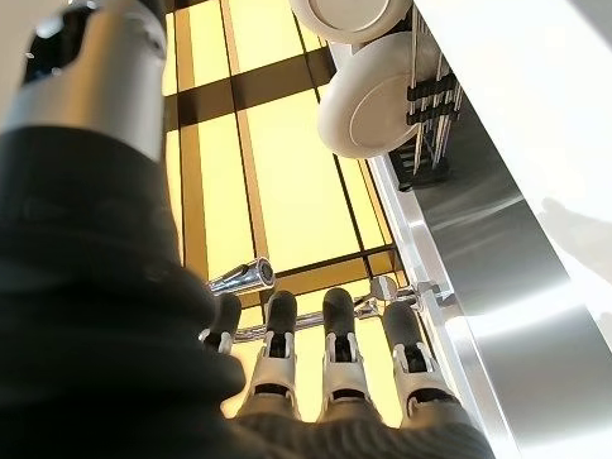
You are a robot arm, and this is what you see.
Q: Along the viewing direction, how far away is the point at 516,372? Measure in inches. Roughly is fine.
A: 21 inches
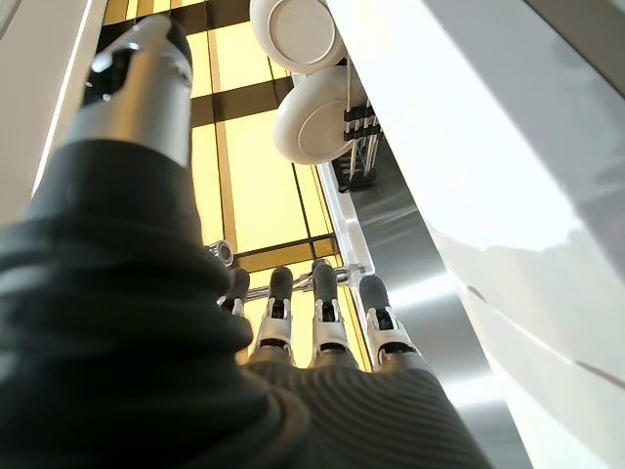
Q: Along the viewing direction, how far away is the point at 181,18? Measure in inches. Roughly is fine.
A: 51 inches
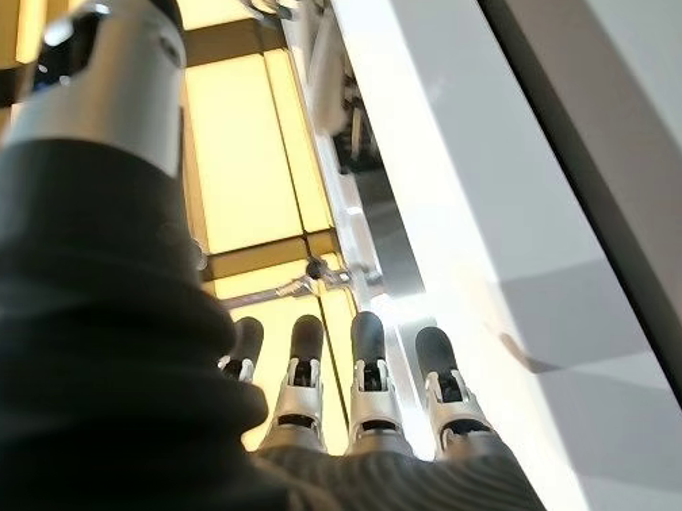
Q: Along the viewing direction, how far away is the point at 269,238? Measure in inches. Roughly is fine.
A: 33 inches
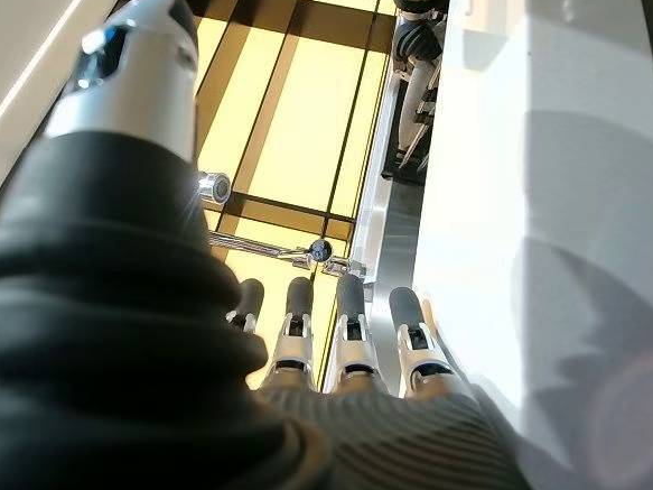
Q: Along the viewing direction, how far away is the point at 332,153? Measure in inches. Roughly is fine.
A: 32 inches
